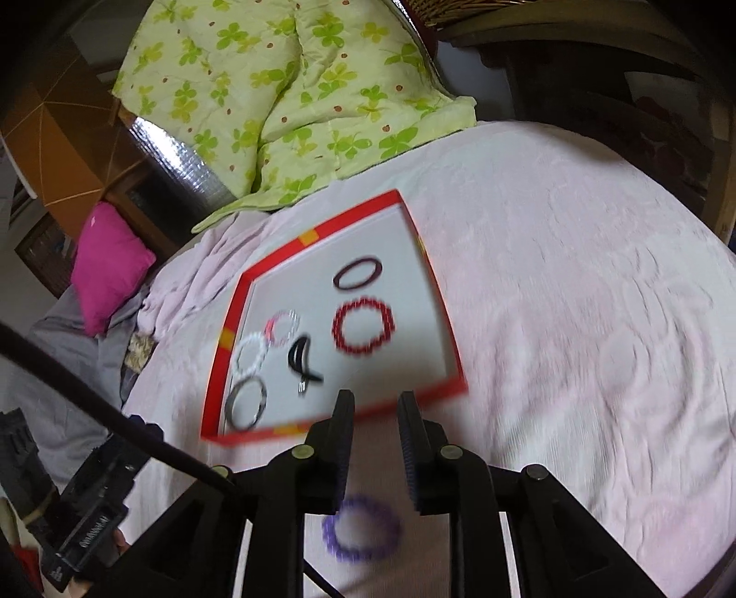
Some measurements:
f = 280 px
Please report the distance between the lens and pixel (x=202, y=232). -> Pixel (x=202, y=232) sits about 0.678 m away.
Let me know the depth of pixel (x=557, y=336). -> It's roughly 0.180 m from the lens.
How far away from the viewer does pixel (x=304, y=365) sit? -> Maybe 0.265 m.
